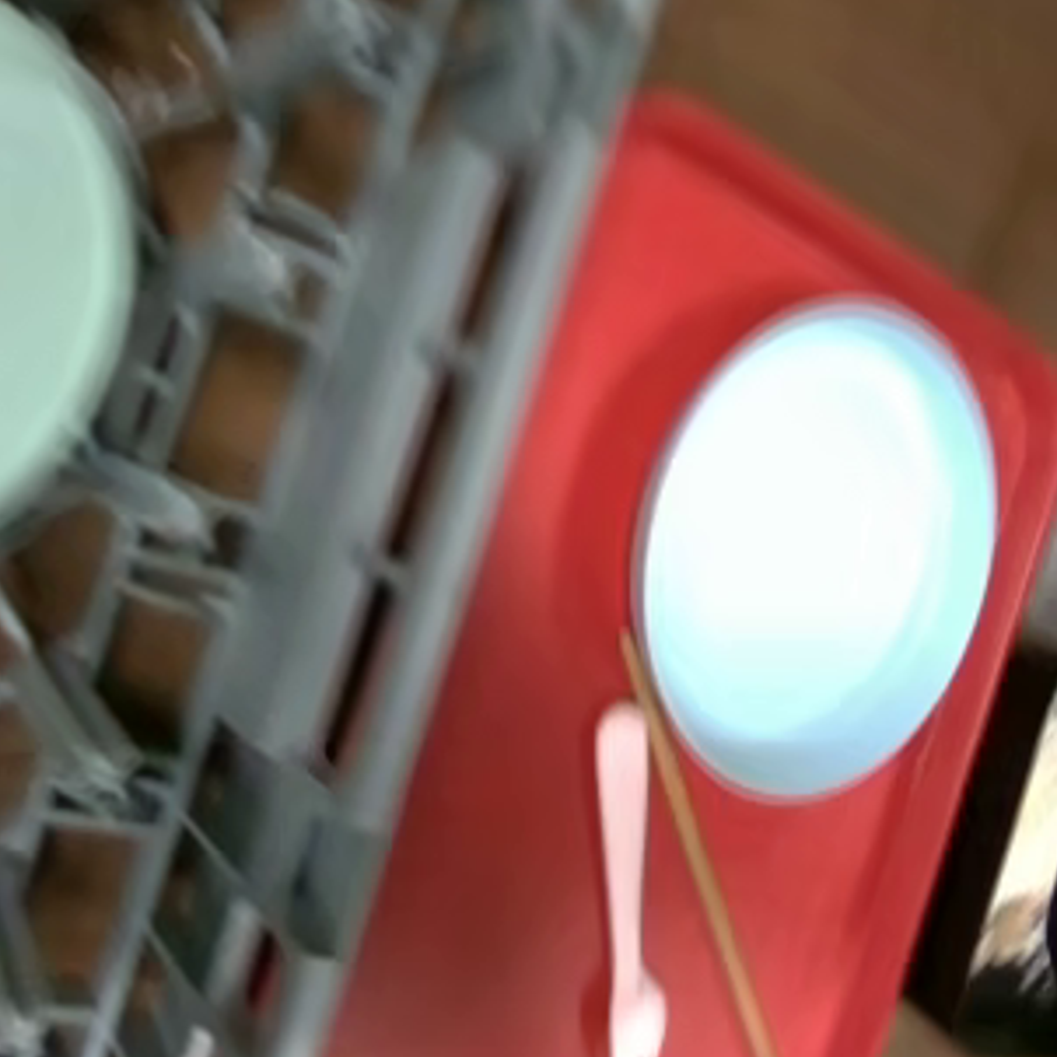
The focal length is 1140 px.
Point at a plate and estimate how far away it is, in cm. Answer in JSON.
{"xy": [820, 509], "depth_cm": 43.9}
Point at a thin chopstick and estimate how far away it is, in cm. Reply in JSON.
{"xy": [631, 652], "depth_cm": 40.1}
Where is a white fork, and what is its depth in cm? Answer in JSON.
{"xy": [624, 747], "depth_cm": 40.1}
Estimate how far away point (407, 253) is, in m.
0.288
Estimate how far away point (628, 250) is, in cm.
38.0
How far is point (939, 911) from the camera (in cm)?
50.7
